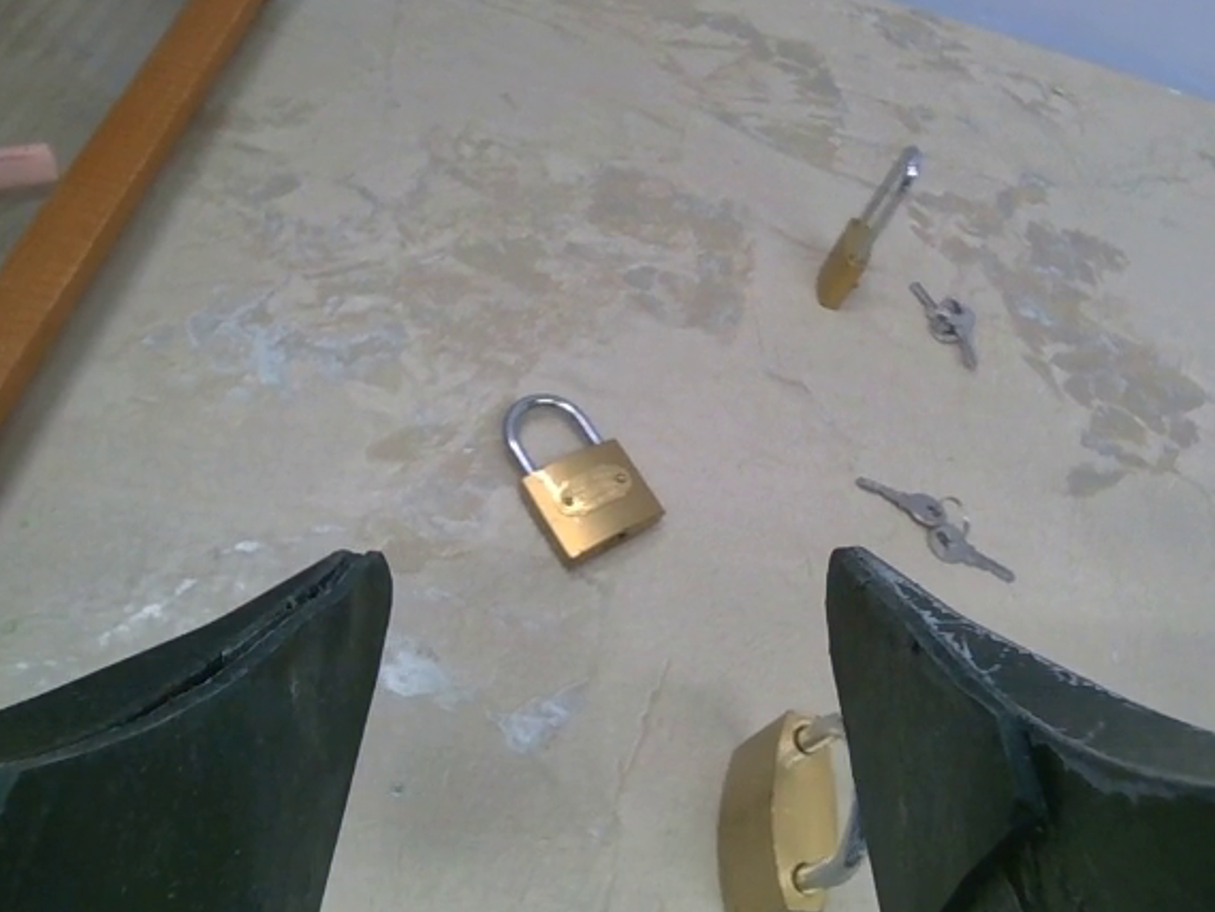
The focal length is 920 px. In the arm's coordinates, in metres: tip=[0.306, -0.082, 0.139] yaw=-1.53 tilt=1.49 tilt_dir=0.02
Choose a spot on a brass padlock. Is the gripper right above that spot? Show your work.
Brass padlock: at (590, 502)
Where the gripper would land: (490, 788)
Gap right in the picture: about 0.020 m
Gap up in the picture: about 0.085 m
Picture right, in the arm's axes = (cos(yaw), sin(yaw)) = (cos(-1.53), sin(-1.53)) = (0.041, -0.999)
Picture up, in the arm's axes = (-sin(yaw), cos(yaw)) = (0.999, 0.041)
Move = gap right * picture right + gap up * picture up = 0.020 * (0.041, -0.999) + 0.085 * (0.999, 0.041) = (0.086, -0.016) m
Goal = tip + move = (0.306, -0.082) + (0.086, -0.016) = (0.392, -0.098) m
Distance to move = sqrt(0.086^2 + (-0.016)^2) = 0.087 m
Lined up (within 0.02 m)? 0.087 >= 0.02, so no
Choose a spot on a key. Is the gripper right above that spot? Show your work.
Key: at (923, 509)
Where the gripper would land: (490, 788)
Gap right in the picture: about 0.148 m
Gap up in the picture: about 0.109 m
Picture right, in the arm's axes = (cos(yaw), sin(yaw)) = (cos(-1.53), sin(-1.53)) = (0.041, -0.999)
Picture up, in the arm's axes = (-sin(yaw), cos(yaw)) = (0.999, 0.041)
Move = gap right * picture right + gap up * picture up = 0.148 * (0.041, -0.999) + 0.109 * (0.999, 0.041) = (0.115, -0.143) m
Goal = tip + move = (0.306, -0.082) + (0.115, -0.143) = (0.421, -0.225) m
Distance to move = sqrt(0.115^2 + (-0.143)^2) = 0.184 m
Lined up (within 0.02 m)? 0.184 >= 0.02, so no
